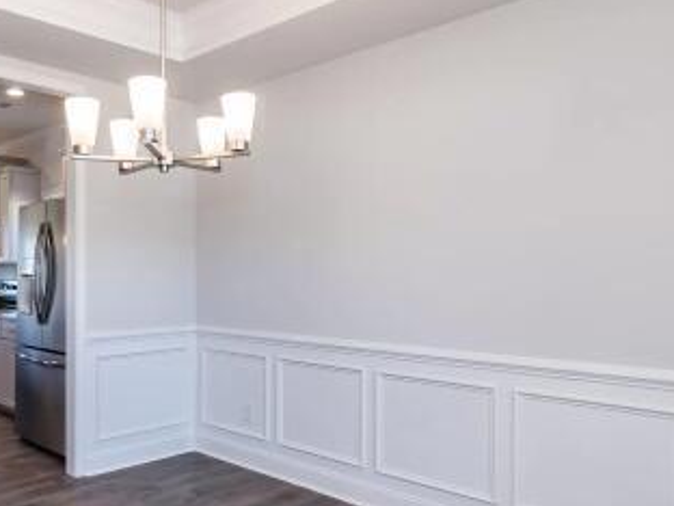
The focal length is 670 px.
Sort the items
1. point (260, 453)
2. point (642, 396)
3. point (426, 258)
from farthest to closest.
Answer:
point (260, 453), point (426, 258), point (642, 396)

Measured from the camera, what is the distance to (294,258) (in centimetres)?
419

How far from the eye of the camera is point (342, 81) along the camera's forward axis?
3997 mm

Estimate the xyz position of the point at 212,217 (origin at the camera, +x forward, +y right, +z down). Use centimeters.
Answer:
(465, -90, -25)

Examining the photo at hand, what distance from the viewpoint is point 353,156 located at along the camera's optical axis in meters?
3.94

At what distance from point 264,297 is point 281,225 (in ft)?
1.59

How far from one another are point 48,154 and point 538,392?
494 cm

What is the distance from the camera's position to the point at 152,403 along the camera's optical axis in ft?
14.5

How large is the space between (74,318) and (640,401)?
308 cm

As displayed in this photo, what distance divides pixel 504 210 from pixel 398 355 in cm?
95

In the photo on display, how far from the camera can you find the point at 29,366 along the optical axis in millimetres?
4611

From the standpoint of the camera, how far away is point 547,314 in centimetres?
326

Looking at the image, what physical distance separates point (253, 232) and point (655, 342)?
7.76 feet

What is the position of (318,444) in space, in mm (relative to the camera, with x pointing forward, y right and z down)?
(4050, -132, 1156)

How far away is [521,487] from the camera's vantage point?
331 centimetres

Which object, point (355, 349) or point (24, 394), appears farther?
point (24, 394)

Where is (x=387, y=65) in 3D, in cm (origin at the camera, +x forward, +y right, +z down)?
(381, 25, -103)

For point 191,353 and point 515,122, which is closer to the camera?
point 515,122

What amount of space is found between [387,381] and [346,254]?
76 cm

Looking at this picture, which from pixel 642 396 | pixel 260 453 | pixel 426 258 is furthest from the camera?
pixel 260 453

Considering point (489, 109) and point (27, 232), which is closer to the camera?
point (489, 109)

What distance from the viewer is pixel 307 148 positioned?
4.15m

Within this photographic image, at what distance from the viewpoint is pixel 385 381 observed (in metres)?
3.78
